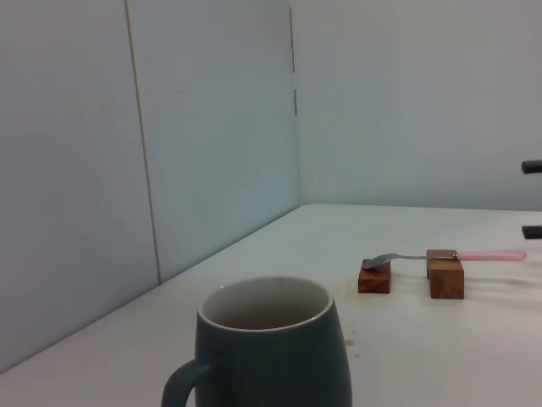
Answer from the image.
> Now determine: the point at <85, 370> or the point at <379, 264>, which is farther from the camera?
Between the point at <379, 264> and the point at <85, 370>, the one that lies farther from the camera is the point at <379, 264>.
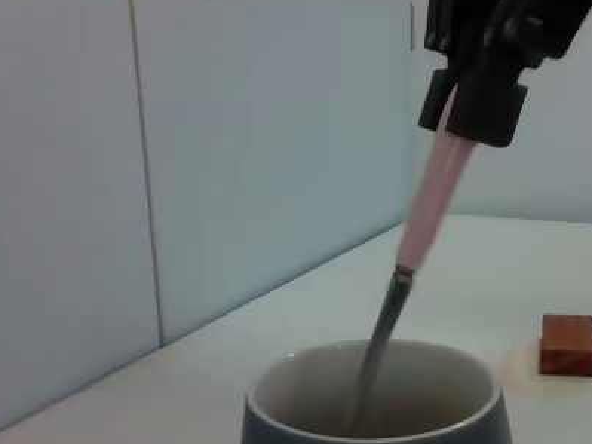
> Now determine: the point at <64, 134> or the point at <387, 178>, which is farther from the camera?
Between the point at <387, 178> and the point at <64, 134>, the one that lies farther from the camera is the point at <387, 178>.
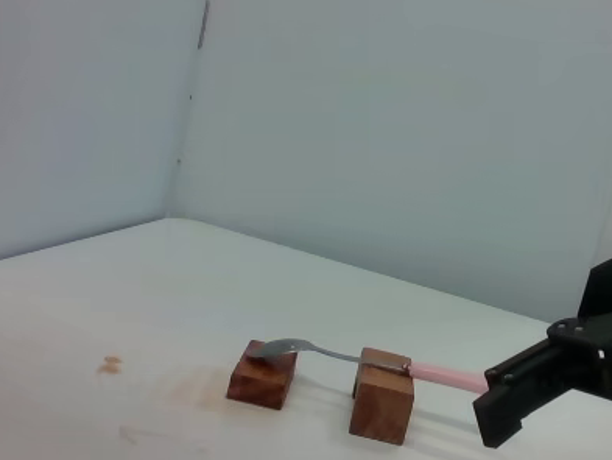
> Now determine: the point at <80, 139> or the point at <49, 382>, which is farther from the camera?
Between the point at <49, 382> and the point at <80, 139>, the one that lies farther from the camera is the point at <80, 139>.
